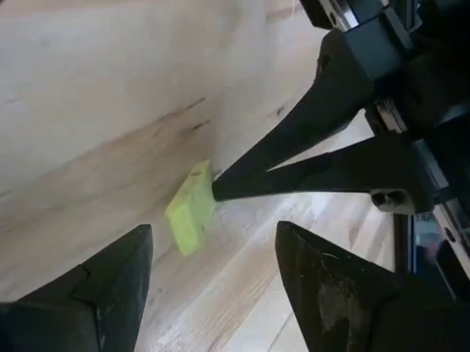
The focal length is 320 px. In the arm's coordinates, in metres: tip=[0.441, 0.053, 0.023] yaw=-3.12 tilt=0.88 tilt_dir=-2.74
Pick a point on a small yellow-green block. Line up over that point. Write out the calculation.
Small yellow-green block: pixel (189, 207)
Going straight down, the gripper lands at: (172, 225)
Gap right in the image ≈ 0.007 m
Gap up in the image ≈ 0.007 m
Image right, in the arm's axes = (cos(yaw), sin(yaw)) = (cos(-3.12), sin(-3.12)) = (-1.000, -0.022)
Image up, in the arm's axes = (-sin(yaw), cos(yaw)) = (0.022, -1.000)
Move = gap right × image right + gap up × image up = 0.007 × (-1.000, -0.022) + 0.007 × (0.022, -1.000) = (-0.007, -0.007) m
New position = tip + move = (0.441, 0.053) + (-0.007, -0.007) = (0.434, 0.046) m
Length of the move = √((-0.007)² + (-0.007)²) = 0.010 m
Already lined up (within 0.02 m)? 0.010 < 0.02, so yes
